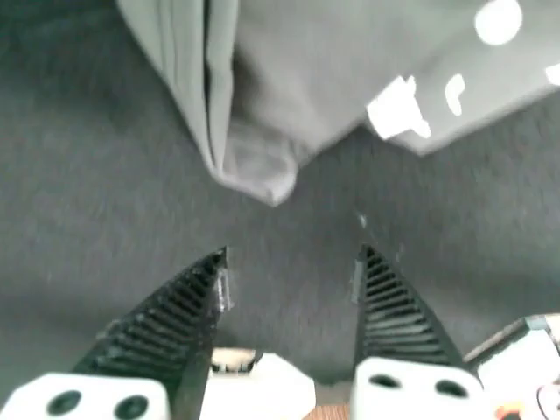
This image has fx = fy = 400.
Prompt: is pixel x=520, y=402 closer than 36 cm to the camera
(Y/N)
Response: Y

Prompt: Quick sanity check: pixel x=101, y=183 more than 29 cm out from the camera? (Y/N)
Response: N

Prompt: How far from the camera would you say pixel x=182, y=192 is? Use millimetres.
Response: roughly 176 mm

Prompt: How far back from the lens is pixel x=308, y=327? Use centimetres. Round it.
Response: roughly 21 cm

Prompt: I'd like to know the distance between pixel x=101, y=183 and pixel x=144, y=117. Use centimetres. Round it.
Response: roughly 4 cm

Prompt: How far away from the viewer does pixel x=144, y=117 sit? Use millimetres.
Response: roughly 159 mm

